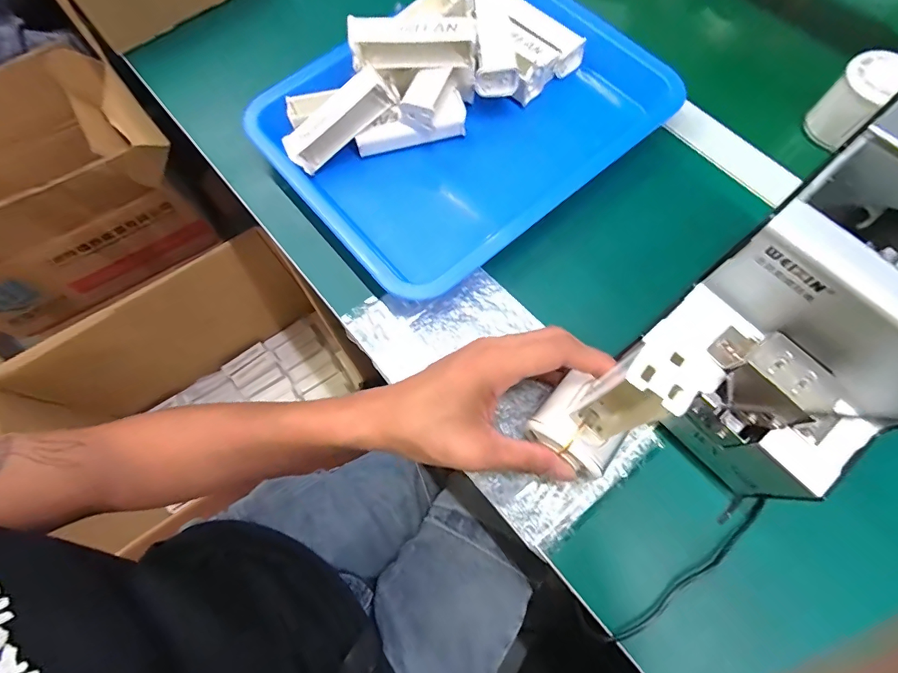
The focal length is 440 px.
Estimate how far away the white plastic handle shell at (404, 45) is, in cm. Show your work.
Edge pixels: (347, 42), (475, 43)
True size ≈ 10.5 cm
Apparent size = √((475 - 347)² + (43 - 42)²) = 128 px
Distance = focal length · true size / apparent size = 440 · 10.5 / 128 = 36.1 cm
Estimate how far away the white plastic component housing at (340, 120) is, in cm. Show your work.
Edge pixels: (291, 161), (384, 80)
True size ≈ 10.6 cm
Apparent size = √((384 - 291)² + (161 - 80)²) = 123 px
Distance = focal length · true size / apparent size = 440 · 10.6 / 123 = 37.9 cm
